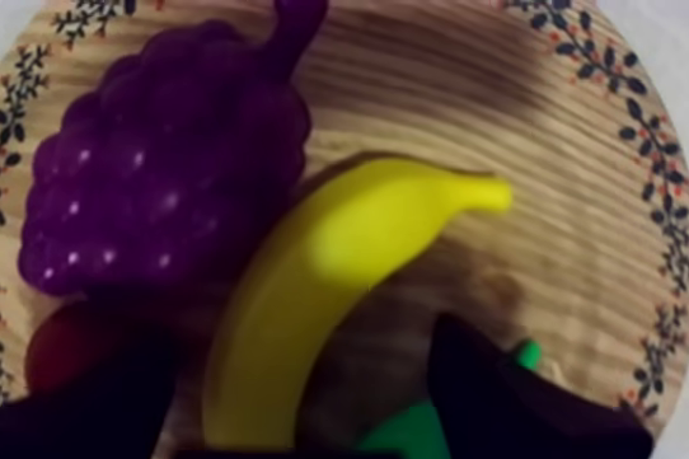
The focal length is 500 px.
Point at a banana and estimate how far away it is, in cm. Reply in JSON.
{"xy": [374, 216], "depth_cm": 13.2}
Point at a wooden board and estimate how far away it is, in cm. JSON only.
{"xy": [478, 87], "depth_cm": 15.3}
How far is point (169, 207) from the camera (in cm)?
11.5
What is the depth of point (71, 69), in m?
0.15
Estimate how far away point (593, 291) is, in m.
0.16
